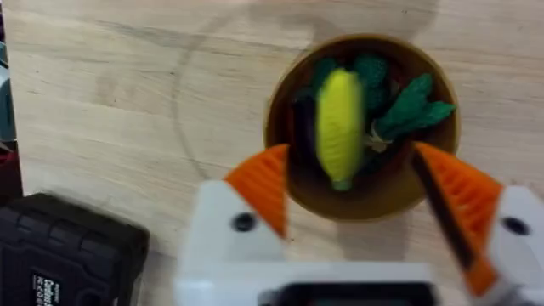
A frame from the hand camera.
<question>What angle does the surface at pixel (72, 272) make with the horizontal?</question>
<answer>4 degrees</answer>
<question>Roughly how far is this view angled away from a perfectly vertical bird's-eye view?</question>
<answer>14 degrees</answer>
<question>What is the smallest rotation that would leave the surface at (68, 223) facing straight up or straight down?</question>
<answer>63 degrees</answer>
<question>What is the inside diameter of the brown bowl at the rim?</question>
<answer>0.135 metres</answer>
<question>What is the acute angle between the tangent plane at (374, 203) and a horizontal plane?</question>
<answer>78 degrees</answer>
